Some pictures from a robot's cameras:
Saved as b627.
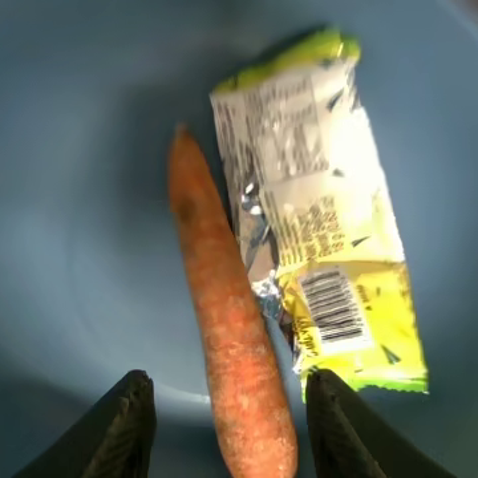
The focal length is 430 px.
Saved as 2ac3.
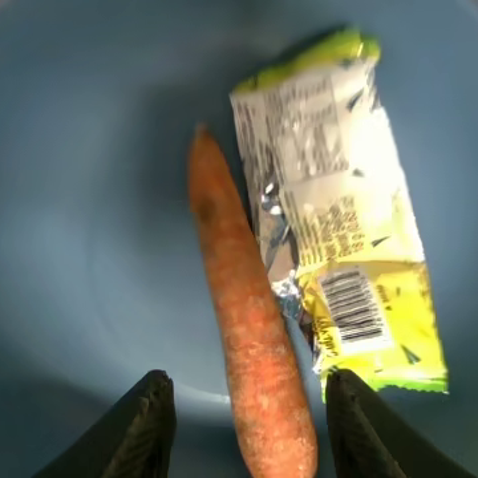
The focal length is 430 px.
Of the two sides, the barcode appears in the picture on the right.
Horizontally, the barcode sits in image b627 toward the right.
